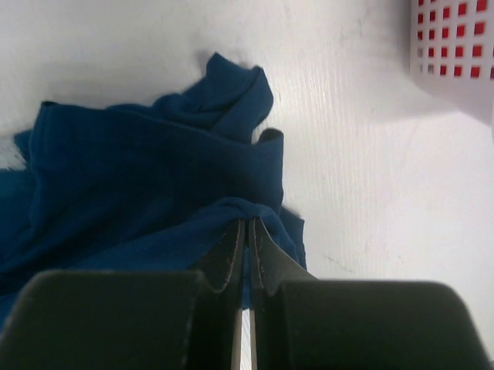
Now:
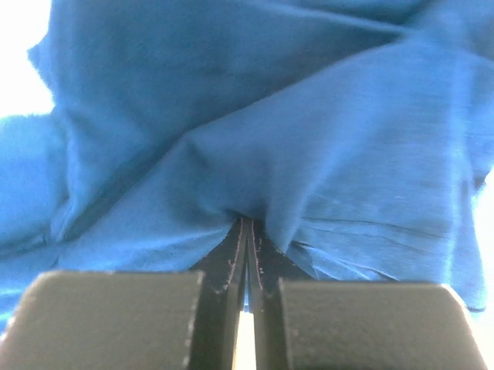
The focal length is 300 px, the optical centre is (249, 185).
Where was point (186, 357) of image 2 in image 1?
on the gripper
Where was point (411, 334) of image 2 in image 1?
on the gripper
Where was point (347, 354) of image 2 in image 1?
on the gripper
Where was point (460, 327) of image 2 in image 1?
on the gripper
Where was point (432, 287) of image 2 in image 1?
on the gripper
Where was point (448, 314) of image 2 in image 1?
on the gripper
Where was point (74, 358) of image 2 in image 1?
on the gripper
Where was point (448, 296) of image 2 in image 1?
on the gripper
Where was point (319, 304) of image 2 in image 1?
on the gripper
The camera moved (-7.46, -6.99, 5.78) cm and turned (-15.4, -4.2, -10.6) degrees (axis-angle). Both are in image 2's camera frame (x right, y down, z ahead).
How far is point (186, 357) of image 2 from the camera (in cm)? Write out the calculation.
Match in image 1: it moves with the camera, so can't triangulate
Depth by eye: about 2.9 cm
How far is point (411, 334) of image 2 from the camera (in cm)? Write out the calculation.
Match in image 1: it moves with the camera, so can't triangulate
Depth by eye: about 2.9 cm
